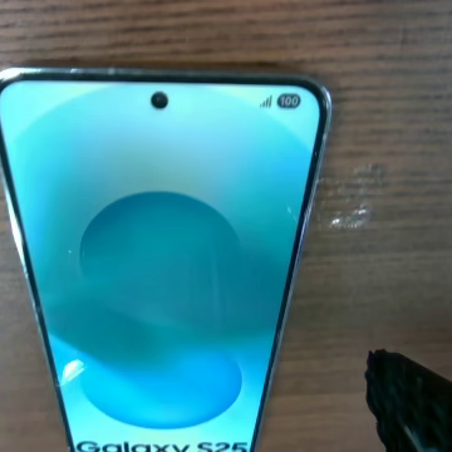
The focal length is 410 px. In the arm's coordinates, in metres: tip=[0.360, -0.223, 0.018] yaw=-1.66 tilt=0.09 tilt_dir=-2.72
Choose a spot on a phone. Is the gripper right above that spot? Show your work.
Phone: at (158, 161)
Where the gripper would land: (180, 304)
Gap right in the picture ≈ -0.005 m
Gap up in the picture ≈ 0.043 m
Picture right, in the arm's axes = (cos(yaw), sin(yaw)) = (cos(-1.66), sin(-1.66)) = (-0.089, -0.996)
Picture up, in the arm's axes = (-sin(yaw), cos(yaw)) = (0.996, -0.089)
Move = gap right · picture right + gap up · picture up = -0.005 · (-0.089, -0.996) + 0.043 · (0.996, -0.089) = (0.043, 0.001) m
Target = tip + move = (0.360, -0.223) + (0.043, 0.001) = (0.403, -0.222) m
Length of the move = √(0.043² + 0.001²) = 0.043 m
Lined up (within 0.02 m)? 0.043 ≥ 0.02, so no
